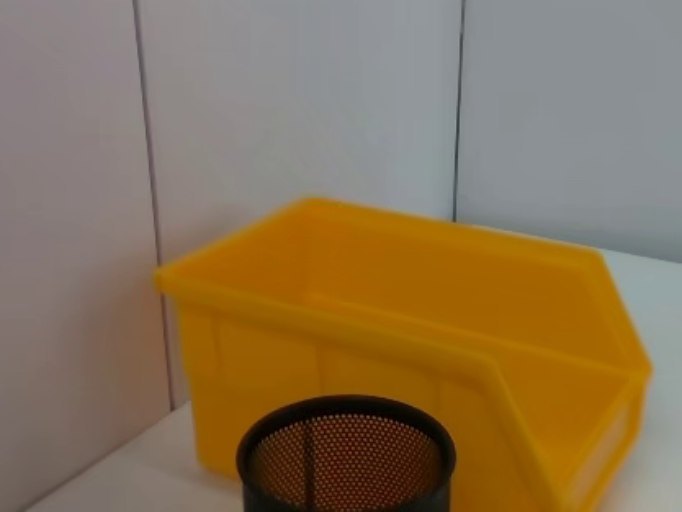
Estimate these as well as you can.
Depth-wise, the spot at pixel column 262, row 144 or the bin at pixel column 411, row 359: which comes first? The bin at pixel column 411, row 359
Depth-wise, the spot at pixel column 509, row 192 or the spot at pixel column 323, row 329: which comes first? The spot at pixel column 323, row 329
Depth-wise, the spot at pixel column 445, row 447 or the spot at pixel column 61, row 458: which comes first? The spot at pixel column 445, row 447
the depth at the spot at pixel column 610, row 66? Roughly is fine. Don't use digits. Eighty-one centimetres
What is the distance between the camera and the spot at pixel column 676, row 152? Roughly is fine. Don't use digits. Eighty-one centimetres
